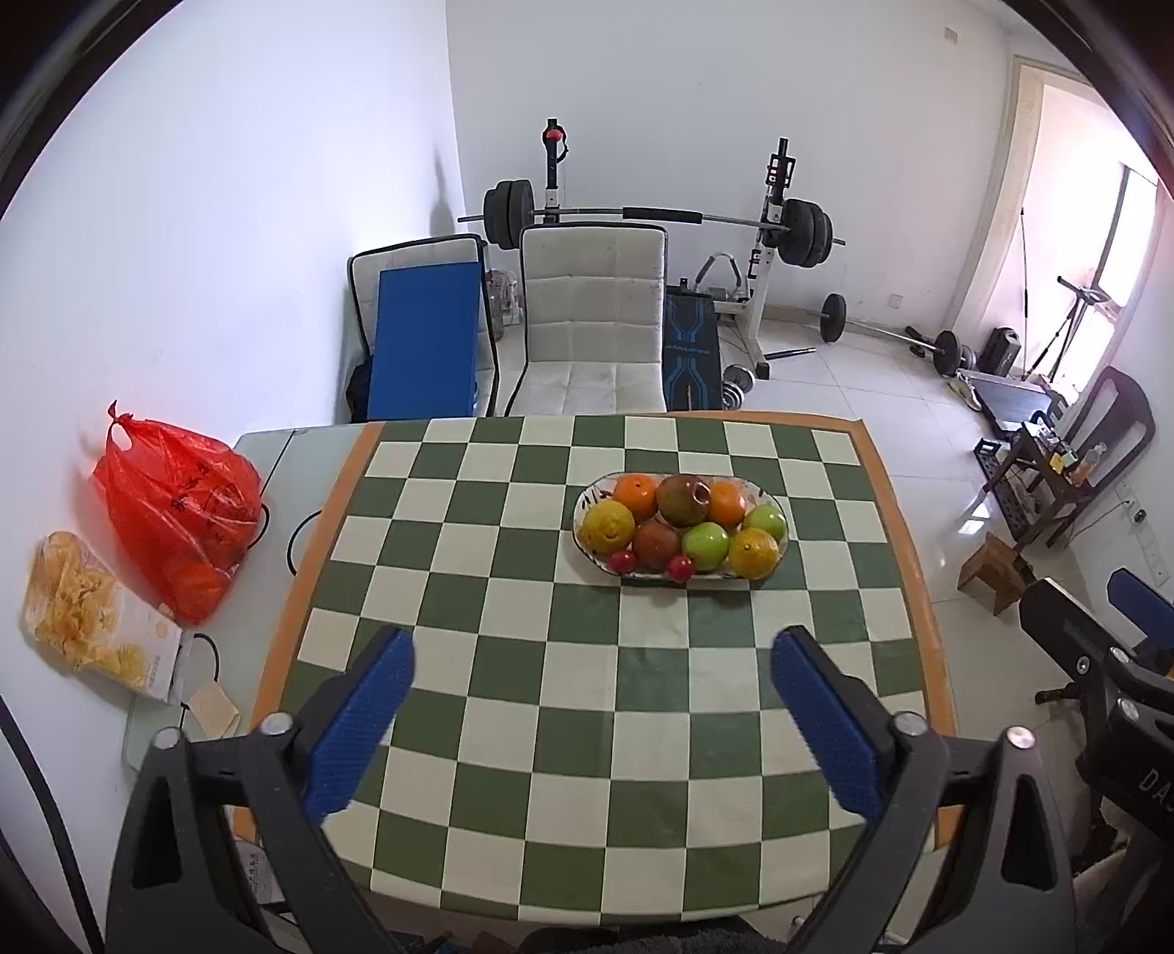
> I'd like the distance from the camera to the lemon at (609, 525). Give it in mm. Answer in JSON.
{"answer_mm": 504}
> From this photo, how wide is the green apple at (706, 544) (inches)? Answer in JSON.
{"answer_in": 2.0}
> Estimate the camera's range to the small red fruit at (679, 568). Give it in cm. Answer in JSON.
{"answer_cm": 48.2}
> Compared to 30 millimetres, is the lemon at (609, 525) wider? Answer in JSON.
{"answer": true}
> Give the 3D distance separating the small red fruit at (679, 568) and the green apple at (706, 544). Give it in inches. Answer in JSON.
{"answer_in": 1.7}
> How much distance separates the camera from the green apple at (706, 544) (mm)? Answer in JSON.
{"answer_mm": 495}
